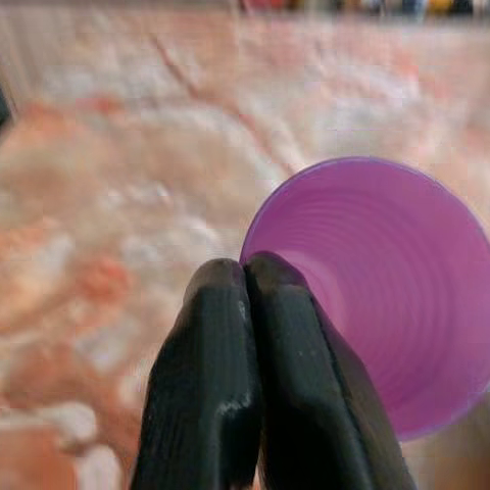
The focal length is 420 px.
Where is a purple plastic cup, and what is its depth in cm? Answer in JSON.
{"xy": [393, 255], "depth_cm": 14.1}
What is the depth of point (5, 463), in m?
0.21
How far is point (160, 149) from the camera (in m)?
0.43
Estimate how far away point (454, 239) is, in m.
0.12
